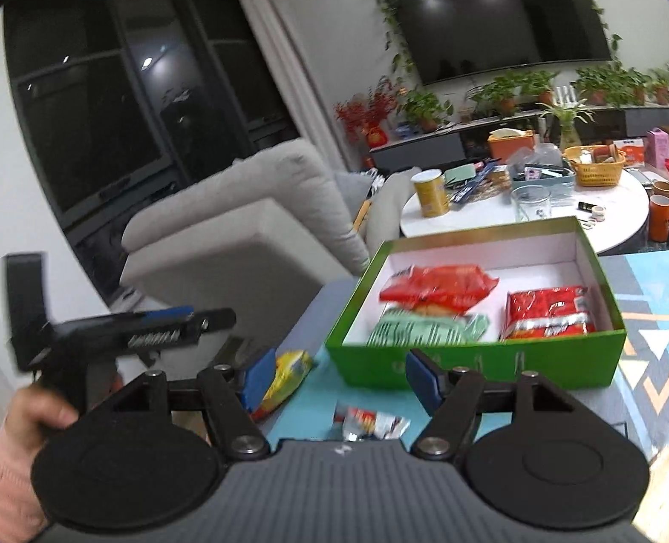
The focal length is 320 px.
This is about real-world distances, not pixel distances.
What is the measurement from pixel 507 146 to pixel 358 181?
0.615 m

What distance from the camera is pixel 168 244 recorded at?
602 millimetres

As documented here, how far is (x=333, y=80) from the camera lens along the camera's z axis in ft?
7.178

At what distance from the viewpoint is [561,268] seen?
33.5cm

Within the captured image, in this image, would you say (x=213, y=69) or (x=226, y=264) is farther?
(x=213, y=69)

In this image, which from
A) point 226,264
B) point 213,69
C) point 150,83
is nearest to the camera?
point 226,264

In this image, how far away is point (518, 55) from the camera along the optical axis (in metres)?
1.584

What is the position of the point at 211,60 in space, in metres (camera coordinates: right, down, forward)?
(-0.751, -1.277, 1.498)

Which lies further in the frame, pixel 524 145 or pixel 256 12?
pixel 256 12

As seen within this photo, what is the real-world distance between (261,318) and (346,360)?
0.538 meters

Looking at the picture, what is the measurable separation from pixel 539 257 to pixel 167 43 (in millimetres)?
1994

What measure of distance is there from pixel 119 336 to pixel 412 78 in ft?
8.100

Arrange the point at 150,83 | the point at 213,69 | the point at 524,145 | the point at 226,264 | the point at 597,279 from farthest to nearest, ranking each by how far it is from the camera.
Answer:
the point at 213,69, the point at 150,83, the point at 524,145, the point at 226,264, the point at 597,279

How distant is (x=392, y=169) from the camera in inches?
89.36

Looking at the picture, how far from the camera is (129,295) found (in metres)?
1.005

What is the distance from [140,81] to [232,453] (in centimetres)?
170.7

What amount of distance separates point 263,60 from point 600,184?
2291 mm

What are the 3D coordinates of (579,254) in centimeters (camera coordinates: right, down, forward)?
(30.6, -2.4, 30.9)

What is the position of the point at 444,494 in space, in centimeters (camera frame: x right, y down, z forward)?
(1.8, 3.7, 4.0)

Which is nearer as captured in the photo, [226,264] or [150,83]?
[226,264]

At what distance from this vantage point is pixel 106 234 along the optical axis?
1000 mm

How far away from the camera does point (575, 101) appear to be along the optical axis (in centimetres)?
157.0

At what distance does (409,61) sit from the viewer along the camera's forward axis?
1928 mm
